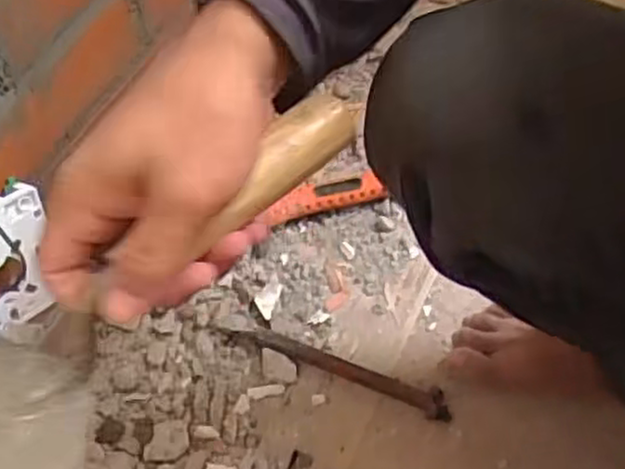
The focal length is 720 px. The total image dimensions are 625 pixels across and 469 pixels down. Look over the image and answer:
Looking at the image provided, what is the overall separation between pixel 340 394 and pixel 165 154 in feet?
1.326

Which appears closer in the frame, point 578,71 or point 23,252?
point 578,71

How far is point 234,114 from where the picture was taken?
27.7cm

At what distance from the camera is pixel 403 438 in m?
0.605

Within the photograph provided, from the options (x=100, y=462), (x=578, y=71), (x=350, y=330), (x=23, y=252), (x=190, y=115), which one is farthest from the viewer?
(x=350, y=330)

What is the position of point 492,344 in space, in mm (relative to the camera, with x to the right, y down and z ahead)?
(157, 96, 637)

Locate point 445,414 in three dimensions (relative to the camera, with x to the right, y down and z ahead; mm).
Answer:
(112, 152, 614)

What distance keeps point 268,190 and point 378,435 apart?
35.2 centimetres

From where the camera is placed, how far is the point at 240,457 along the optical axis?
60.0 cm

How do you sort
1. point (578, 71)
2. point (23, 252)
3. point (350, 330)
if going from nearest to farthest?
point (578, 71) < point (23, 252) < point (350, 330)

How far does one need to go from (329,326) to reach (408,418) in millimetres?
108

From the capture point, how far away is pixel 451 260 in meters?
0.358

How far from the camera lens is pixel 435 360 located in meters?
0.639

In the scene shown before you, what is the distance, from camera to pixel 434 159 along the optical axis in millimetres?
312

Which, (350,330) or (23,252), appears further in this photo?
(350,330)

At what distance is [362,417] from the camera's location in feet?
2.012

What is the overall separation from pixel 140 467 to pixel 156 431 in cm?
3.1

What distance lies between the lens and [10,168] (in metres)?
0.473

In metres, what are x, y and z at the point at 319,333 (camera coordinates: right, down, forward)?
(0.006, 0.090, 0.655)

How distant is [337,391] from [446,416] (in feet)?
0.311

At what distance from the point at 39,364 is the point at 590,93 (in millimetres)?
269

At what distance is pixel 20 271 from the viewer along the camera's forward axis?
472 mm
